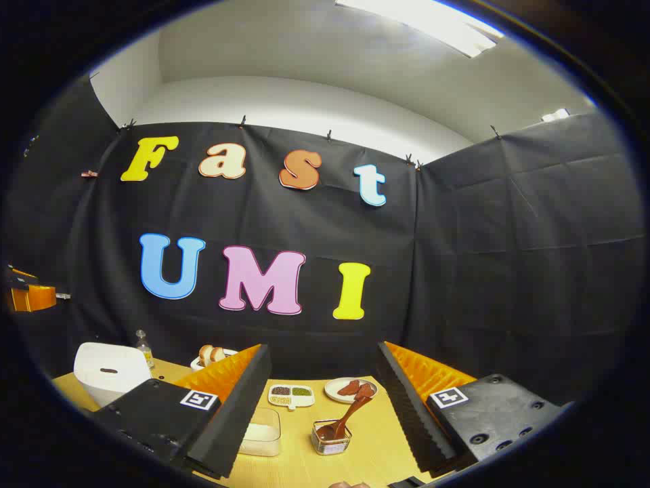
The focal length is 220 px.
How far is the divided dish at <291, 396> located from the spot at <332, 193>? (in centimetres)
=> 105.7 cm
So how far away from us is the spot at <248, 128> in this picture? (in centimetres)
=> 99.8 cm
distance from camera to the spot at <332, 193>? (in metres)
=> 1.106 m
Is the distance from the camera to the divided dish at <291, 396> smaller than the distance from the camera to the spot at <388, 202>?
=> yes
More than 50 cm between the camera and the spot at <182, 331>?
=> yes
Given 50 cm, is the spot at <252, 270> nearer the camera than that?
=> no
